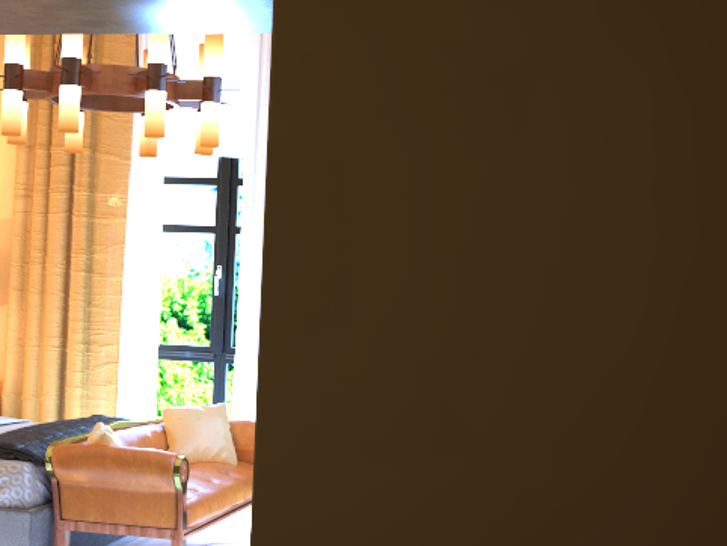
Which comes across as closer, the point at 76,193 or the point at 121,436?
the point at 121,436

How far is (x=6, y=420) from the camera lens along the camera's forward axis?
276 inches

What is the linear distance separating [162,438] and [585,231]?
434cm

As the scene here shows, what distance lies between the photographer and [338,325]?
2927 mm

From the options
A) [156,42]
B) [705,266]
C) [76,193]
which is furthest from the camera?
[76,193]

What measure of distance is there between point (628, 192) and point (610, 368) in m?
0.37

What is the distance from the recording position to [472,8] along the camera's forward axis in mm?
2886

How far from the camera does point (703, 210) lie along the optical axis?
2780 mm

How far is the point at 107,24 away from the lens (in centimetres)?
411

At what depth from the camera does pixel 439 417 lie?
9.44 feet

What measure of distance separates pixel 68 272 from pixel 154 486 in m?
2.75

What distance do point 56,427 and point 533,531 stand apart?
396 centimetres

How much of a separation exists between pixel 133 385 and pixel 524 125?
545 cm

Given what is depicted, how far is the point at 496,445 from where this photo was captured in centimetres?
285

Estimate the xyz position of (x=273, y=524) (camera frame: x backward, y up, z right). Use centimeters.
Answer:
(-294, -55, -20)

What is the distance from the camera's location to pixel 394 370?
114 inches

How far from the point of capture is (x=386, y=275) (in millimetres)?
2908

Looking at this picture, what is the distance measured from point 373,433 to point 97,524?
308 cm

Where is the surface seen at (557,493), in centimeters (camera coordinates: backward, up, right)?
(-283, -46, 40)

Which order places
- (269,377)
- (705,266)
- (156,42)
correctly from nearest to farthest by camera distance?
(705,266), (269,377), (156,42)

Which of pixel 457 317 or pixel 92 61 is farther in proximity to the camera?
pixel 92 61

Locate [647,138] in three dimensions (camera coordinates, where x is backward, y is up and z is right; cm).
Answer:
(-281, 28, 59)
